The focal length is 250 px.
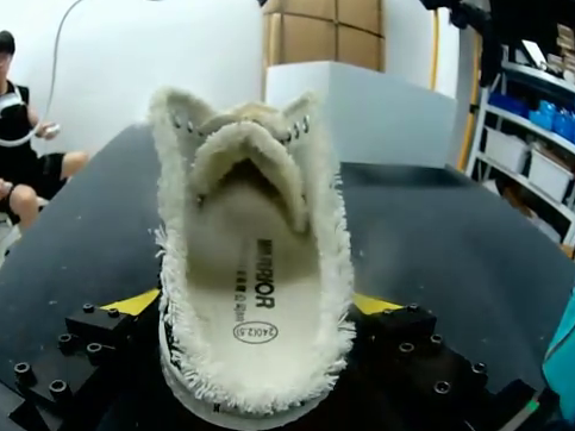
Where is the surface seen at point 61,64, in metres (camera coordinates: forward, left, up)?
(0.844, 1.335, 0.925)

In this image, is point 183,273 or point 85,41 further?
point 85,41

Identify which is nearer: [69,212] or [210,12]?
[69,212]

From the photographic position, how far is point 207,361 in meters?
0.063

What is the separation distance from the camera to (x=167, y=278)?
74 millimetres

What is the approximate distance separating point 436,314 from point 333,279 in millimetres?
96

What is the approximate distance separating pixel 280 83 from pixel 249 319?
1.757 feet

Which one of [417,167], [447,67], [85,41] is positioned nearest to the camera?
[417,167]

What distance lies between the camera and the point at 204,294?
3.90 inches

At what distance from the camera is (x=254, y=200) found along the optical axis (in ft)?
0.444

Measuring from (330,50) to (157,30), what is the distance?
1014 millimetres

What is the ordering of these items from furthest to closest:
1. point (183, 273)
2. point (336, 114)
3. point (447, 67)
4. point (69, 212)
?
1. point (447, 67)
2. point (336, 114)
3. point (69, 212)
4. point (183, 273)

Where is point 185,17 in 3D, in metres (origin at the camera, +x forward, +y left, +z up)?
(1.008, 0.533, 1.123)

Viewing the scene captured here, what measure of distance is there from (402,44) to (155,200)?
6.653 ft

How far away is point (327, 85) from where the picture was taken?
0.313 metres

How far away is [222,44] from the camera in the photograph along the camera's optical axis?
1168 millimetres

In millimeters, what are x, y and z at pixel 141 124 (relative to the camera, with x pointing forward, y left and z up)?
(529, 363, 231)

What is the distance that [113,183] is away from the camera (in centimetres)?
23.0

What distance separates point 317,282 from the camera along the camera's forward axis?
106mm

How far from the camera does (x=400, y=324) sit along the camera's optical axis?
0.232 feet

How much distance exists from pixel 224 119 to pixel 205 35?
1.411m

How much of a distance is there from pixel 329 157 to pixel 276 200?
0.142 ft

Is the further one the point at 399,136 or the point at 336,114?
the point at 399,136
